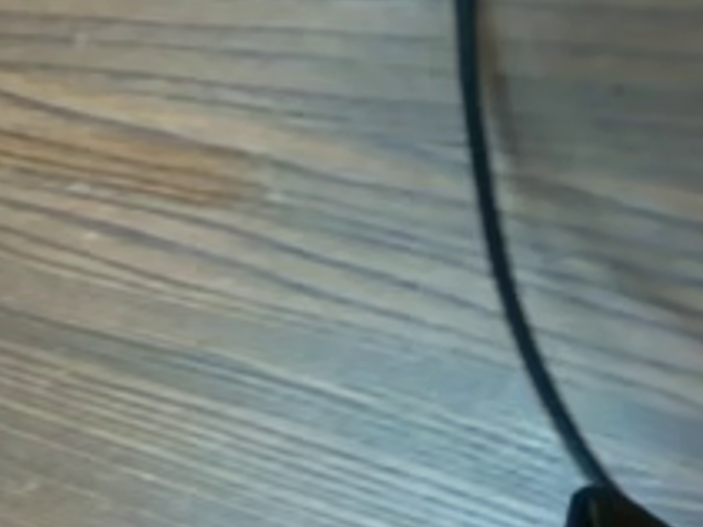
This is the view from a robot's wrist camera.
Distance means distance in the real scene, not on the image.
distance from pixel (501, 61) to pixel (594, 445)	9.8 cm
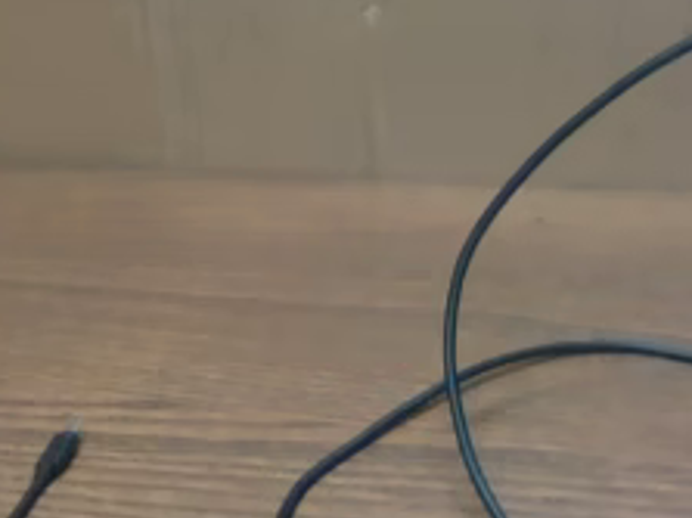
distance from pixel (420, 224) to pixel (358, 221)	3.6 cm
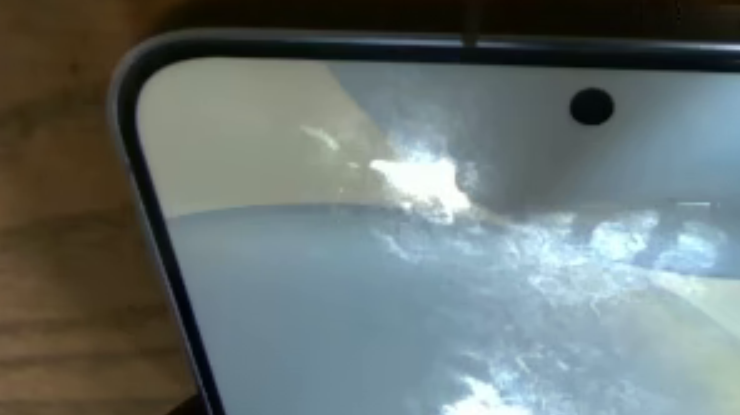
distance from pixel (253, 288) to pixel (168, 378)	3.4 cm
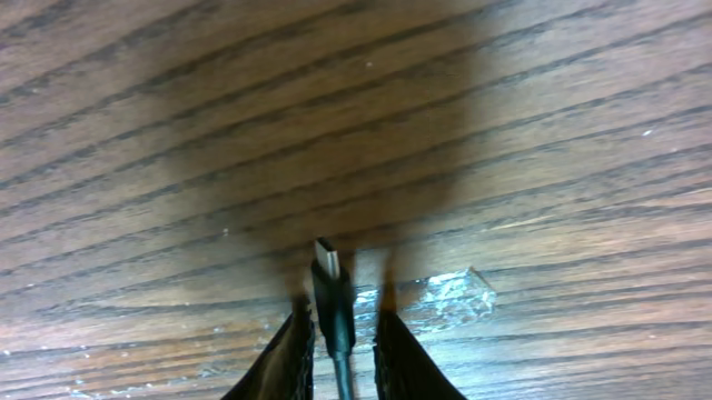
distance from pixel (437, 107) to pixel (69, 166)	8.2 cm
